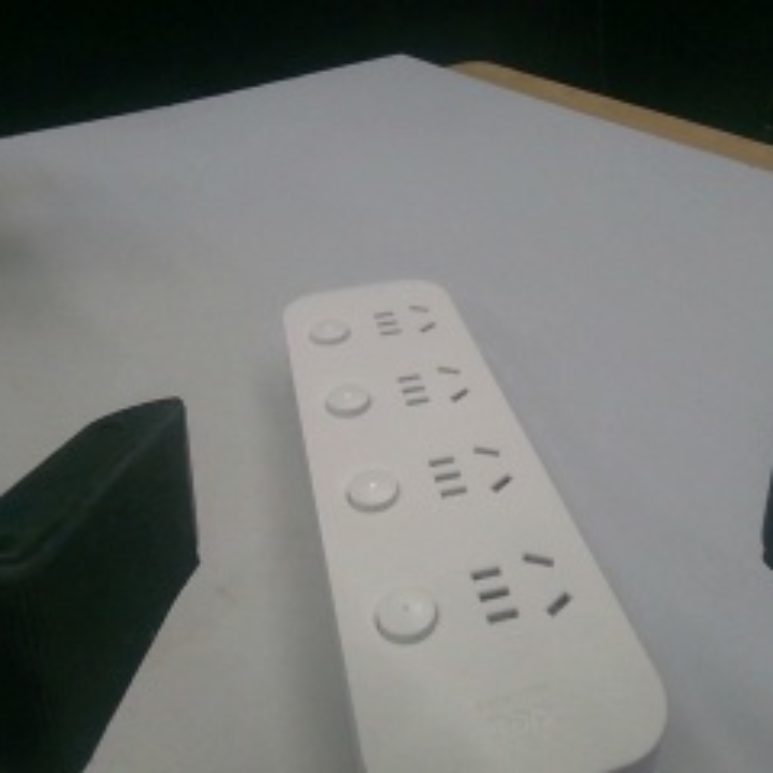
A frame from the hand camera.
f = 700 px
x, y, z in cm of the round button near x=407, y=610 relative to the camera (x forward, y right, z up)? (16.7, 0.1, -5.4)
xyz of the power strip relative to the camera, in cm, axes x forward, y right, z up. (15.5, 2.2, -6.5)
